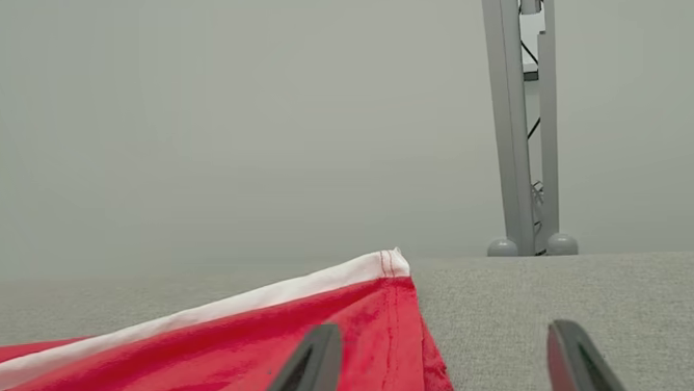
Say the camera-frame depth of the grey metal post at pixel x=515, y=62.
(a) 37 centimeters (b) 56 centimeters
b

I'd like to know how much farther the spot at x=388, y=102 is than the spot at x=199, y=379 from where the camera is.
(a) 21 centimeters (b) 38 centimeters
b

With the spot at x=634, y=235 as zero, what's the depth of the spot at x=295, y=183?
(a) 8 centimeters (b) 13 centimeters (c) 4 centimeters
b

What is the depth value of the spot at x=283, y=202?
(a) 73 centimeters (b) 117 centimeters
a

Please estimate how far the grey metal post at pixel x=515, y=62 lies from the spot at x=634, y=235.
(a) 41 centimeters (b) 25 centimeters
b

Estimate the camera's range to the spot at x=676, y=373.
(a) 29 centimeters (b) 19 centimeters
b

